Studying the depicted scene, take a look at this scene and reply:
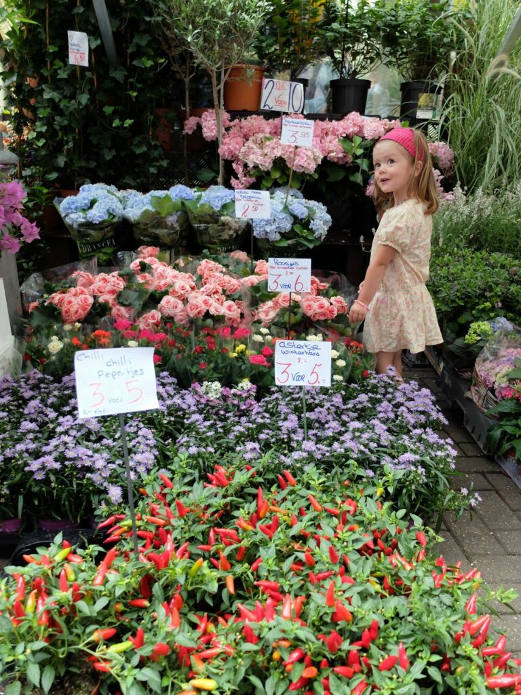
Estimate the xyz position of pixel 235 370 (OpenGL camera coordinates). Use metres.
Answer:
(-0.11, -0.10, -2.51)

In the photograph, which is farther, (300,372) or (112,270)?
(112,270)

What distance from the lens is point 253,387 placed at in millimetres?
2367

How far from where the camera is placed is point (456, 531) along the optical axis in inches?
94.0

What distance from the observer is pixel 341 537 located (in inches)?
58.2

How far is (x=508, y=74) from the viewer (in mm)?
4523

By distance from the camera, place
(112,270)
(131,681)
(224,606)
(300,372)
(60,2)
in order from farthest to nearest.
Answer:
(60,2)
(112,270)
(300,372)
(224,606)
(131,681)

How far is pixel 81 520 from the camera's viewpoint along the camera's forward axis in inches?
75.5

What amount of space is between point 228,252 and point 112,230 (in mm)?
736

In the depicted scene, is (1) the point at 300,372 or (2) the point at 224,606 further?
(1) the point at 300,372

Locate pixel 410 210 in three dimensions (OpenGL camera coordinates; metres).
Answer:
(0.72, 0.66, -2.77)

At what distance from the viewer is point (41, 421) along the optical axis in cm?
211

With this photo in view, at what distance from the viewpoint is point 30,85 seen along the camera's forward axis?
425 centimetres

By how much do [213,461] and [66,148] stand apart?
3.20 m

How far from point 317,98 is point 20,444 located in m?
4.42

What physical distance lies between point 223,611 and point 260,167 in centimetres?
325

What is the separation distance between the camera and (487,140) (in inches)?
180

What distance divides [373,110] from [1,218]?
4385 mm

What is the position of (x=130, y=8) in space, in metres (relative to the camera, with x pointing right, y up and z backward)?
(-0.92, 2.39, -4.05)

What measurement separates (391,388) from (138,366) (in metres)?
1.39

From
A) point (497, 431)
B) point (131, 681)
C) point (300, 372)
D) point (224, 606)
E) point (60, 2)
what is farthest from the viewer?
point (60, 2)

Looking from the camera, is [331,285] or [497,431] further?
[331,285]

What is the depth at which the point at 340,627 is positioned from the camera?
1.21 meters
